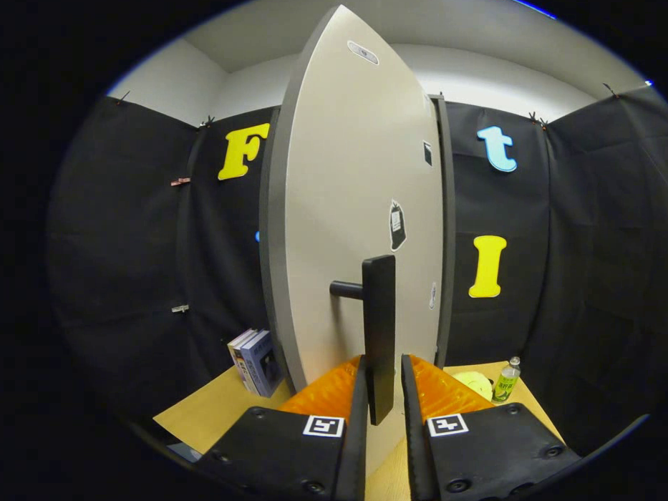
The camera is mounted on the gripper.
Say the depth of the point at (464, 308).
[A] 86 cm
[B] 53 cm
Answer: [A]
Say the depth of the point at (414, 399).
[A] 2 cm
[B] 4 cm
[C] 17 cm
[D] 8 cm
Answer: [D]
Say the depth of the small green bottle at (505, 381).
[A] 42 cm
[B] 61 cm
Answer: [A]
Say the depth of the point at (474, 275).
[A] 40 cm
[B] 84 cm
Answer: [B]
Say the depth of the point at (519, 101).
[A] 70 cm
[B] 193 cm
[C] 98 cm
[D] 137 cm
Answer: [A]
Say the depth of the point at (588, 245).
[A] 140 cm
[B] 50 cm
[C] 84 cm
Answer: [B]
